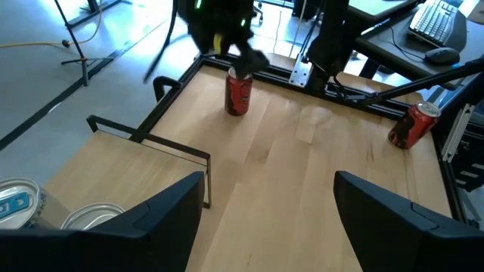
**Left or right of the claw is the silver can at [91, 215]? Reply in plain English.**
In this image, the silver can at [91, 215] sits on the gripper's left.

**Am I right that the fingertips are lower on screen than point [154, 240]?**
No.

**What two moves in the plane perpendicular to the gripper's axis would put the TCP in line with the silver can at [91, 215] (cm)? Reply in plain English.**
The sideways and vertical offset from the gripper's axis to the silver can at [91, 215] is 12.9 cm to the left and 6.6 cm down.

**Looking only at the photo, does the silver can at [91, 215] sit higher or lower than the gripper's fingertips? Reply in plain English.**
In the photo, the silver can at [91, 215] appears lower than the gripper's fingertips.

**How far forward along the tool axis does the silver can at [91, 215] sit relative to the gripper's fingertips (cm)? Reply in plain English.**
Depth-wise, along the approach, the silver can at [91, 215] lies in front of the fingers by 6.0 cm.

